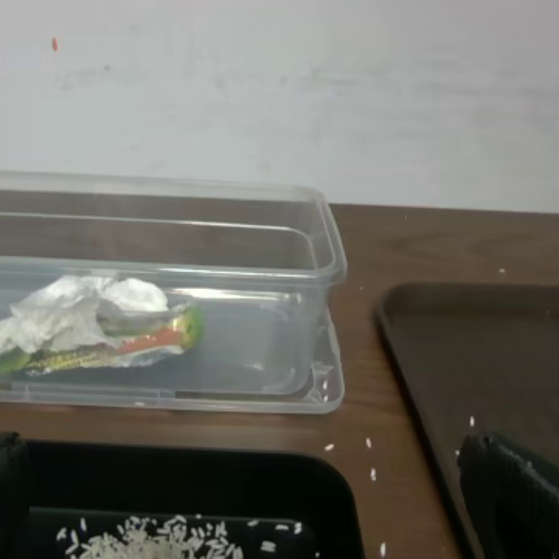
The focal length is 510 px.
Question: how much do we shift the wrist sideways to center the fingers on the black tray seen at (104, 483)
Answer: 0.07 metres to the left, approximately.

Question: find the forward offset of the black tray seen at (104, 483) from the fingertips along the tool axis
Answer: 0.11 metres in the pointing direction.

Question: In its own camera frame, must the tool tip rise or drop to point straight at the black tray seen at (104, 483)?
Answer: Looks like down.

